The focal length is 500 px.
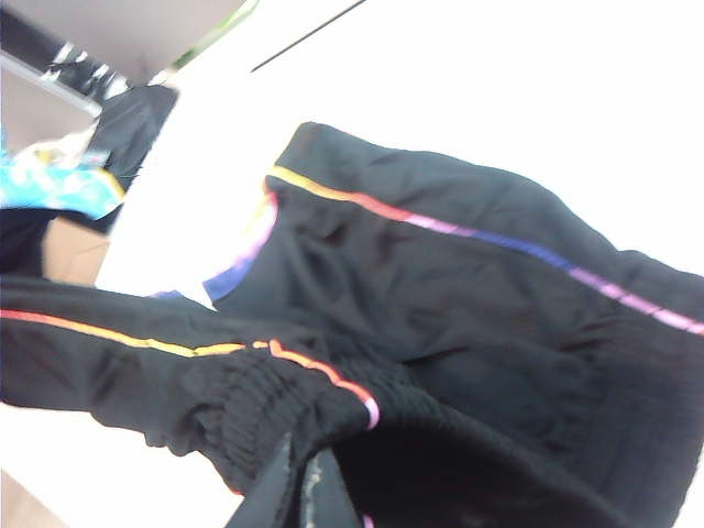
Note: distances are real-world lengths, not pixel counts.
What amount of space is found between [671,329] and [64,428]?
0.717 meters

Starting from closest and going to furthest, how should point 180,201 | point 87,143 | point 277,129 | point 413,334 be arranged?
point 413,334
point 277,129
point 180,201
point 87,143

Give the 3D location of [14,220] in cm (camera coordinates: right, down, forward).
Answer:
(-49.9, -6.1, 73.0)

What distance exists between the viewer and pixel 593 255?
0.246 m

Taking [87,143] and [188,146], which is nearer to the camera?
[188,146]

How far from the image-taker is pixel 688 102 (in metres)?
0.250

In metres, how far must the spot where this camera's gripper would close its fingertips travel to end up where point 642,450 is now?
0.169

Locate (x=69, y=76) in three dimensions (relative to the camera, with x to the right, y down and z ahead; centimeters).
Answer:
(-65.5, -42.2, 114.0)

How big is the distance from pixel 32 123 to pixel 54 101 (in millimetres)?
110

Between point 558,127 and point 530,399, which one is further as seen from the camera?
point 558,127

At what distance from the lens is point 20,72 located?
1.061m

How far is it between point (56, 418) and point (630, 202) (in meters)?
0.752

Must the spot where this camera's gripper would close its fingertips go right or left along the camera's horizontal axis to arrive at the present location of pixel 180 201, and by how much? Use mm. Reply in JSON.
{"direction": "left", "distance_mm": 229}

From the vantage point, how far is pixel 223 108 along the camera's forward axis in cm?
69.1

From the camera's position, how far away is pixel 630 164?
10.22 inches

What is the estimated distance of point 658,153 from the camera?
252 millimetres

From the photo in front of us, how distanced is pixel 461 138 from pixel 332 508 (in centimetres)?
31.1

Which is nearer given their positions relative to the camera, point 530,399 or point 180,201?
point 530,399

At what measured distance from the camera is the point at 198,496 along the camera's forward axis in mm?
412

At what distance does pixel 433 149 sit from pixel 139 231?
1.764ft

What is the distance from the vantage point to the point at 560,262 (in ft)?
0.825

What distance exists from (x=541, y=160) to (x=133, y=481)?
47.1 centimetres

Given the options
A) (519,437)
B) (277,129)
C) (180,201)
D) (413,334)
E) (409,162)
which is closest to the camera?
(519,437)

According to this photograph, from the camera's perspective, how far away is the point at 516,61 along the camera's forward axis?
34.2cm

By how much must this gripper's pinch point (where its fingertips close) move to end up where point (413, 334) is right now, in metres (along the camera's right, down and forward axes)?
(0.040, 0.004, 0.188)

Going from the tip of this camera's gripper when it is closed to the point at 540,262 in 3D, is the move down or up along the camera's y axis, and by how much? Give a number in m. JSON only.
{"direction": "up", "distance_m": 0.037}

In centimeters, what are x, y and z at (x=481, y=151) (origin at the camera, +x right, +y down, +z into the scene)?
(8.2, -7.4, 33.4)
